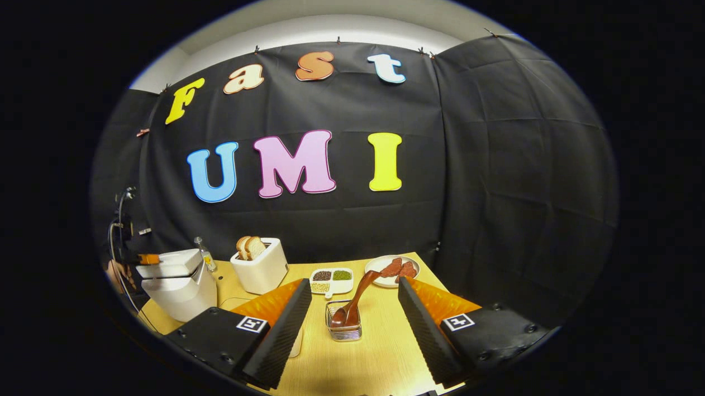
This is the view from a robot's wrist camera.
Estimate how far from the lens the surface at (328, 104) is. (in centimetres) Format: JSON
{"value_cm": 71.9}
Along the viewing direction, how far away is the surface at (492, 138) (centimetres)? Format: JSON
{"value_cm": 59.3}
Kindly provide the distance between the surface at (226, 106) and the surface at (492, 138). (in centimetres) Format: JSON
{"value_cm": 130.1}
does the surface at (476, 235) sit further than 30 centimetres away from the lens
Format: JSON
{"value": true}
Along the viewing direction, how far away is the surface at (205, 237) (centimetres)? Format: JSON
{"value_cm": 67.9}
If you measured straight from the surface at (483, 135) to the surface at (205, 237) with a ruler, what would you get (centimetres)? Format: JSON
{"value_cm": 151.6}
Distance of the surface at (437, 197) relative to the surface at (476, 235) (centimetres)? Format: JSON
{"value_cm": 31.7}
